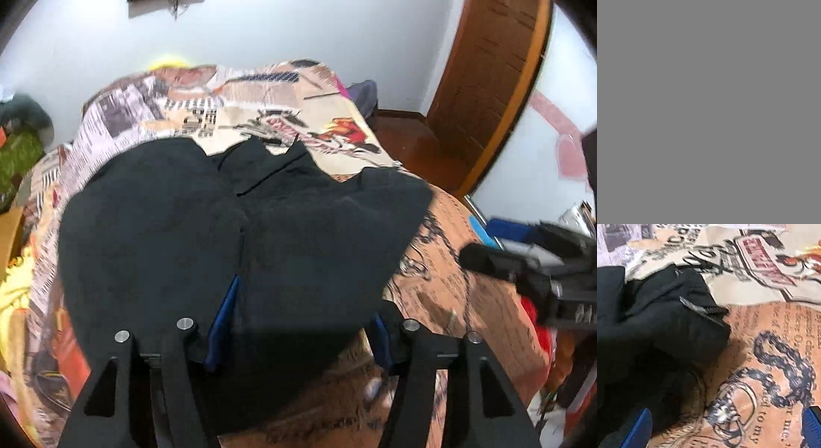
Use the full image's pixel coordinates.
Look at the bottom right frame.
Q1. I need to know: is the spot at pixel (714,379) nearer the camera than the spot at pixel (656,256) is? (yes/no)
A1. Yes

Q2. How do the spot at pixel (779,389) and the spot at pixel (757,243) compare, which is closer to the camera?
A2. The spot at pixel (779,389)

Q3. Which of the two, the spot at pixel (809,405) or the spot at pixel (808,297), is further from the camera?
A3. The spot at pixel (808,297)

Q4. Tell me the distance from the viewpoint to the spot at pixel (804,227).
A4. 470 mm

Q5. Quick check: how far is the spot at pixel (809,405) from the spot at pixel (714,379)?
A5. 86 mm

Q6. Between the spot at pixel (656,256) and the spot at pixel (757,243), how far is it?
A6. 214 mm

